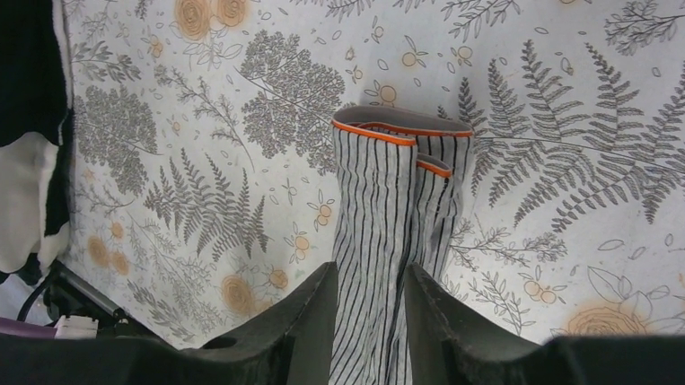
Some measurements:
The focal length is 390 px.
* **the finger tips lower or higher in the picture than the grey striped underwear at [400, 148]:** Lower.
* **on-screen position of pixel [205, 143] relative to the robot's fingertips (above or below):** Above.
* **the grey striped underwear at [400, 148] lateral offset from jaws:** Right 0.6 inches.
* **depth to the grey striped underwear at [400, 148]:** 7.7 inches.
